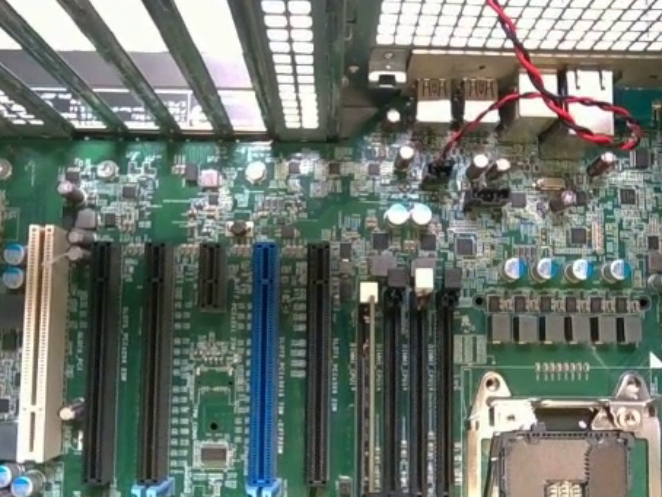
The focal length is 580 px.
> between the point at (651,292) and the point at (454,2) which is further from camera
The point at (651,292)
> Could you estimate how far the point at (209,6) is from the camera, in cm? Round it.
Approx. 15cm
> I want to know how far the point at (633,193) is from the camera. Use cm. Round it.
Approx. 23cm
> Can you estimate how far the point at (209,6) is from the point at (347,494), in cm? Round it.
Approx. 17cm
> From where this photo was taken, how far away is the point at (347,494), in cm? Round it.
Approx. 21cm
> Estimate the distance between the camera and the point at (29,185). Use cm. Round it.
Approx. 23cm
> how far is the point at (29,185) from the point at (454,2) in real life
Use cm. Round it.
Approx. 17cm
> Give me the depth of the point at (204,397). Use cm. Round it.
Approx. 22cm
